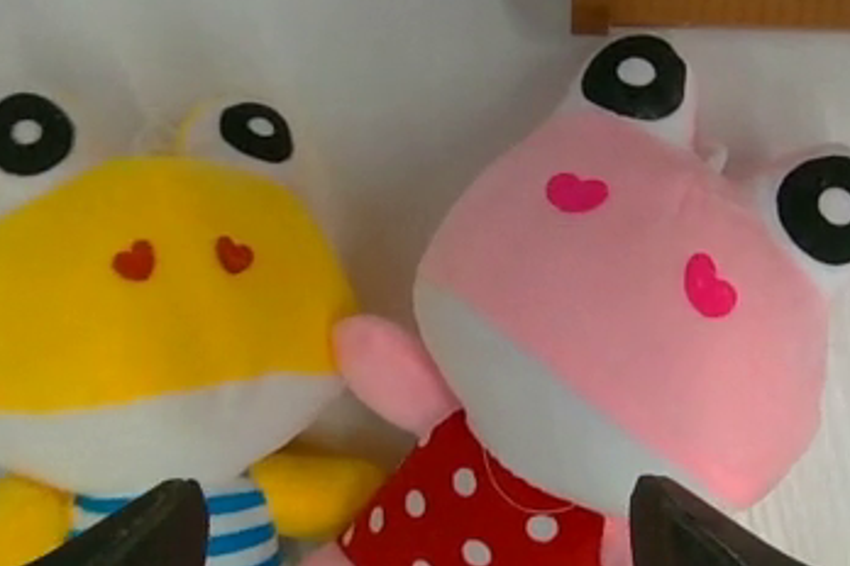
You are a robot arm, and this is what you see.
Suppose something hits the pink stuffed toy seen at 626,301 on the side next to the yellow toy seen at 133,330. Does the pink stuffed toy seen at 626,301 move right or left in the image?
Right.
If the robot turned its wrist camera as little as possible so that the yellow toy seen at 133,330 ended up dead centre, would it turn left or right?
Left.
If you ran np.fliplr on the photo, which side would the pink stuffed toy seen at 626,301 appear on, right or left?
Left.
